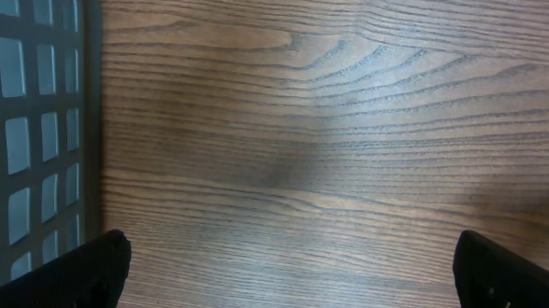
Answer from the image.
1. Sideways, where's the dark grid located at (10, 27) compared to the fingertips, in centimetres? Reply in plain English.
The left-right offset of the dark grid located at (10, 27) with respect to the end effector is 12.2 cm left.
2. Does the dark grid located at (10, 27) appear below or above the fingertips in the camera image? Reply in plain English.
The dark grid located at (10, 27) appears above the fingertips in the camera image.
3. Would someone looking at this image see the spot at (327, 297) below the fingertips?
Yes.
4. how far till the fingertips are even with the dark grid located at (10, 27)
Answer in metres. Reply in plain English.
Along the gripper's pointing direction, the dark grid located at (10, 27) lies ahead of the fingertips by 0.071 m.
